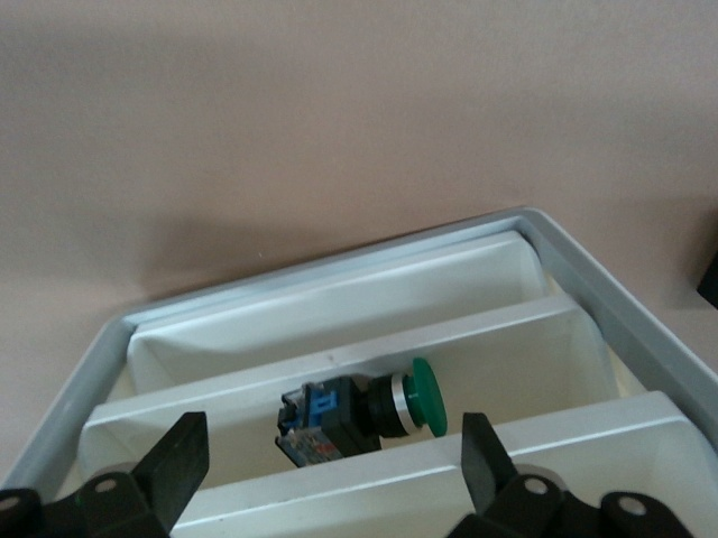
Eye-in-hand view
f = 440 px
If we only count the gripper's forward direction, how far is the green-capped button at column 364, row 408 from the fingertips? I'd say 1.5 in.
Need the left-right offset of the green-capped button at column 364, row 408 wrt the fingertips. 0.4 in right, roughly.
